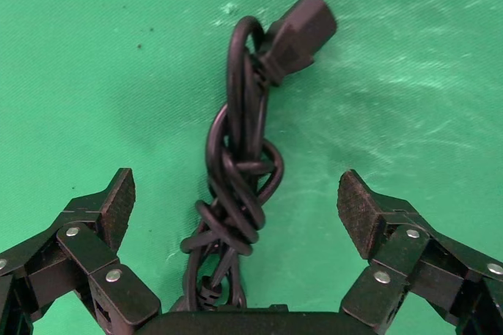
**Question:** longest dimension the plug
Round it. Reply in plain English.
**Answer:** Physically, the plug is about 4 centimeters in length.

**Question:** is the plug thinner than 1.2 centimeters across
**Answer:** No.

